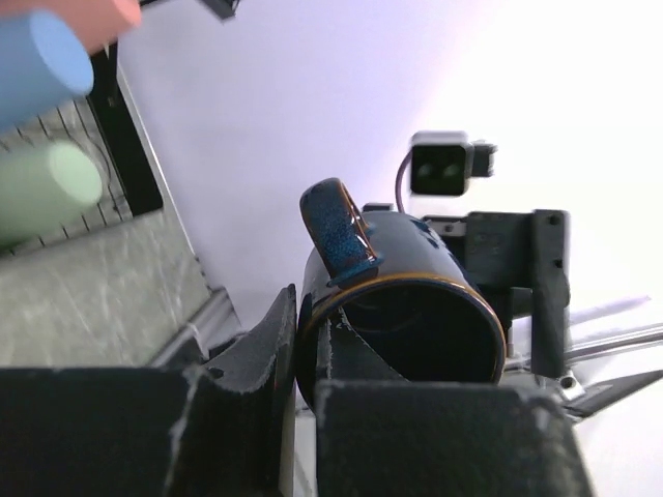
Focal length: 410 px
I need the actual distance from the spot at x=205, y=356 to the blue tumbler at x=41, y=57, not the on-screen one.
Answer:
0.515 meters.
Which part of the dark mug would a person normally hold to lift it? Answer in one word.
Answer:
Handle
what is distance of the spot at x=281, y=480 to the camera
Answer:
0.076 meters.
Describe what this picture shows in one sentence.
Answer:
A dark blue-grey mug with a brown rim is at the gripper's jaws, with coral, blue and green cups on a wire rack to the left and black equipment behind it.
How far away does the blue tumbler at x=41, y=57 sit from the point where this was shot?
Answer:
0.286 meters.
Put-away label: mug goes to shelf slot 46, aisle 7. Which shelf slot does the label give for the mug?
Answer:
Slot 46
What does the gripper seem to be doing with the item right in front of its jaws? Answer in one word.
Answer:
Grasping
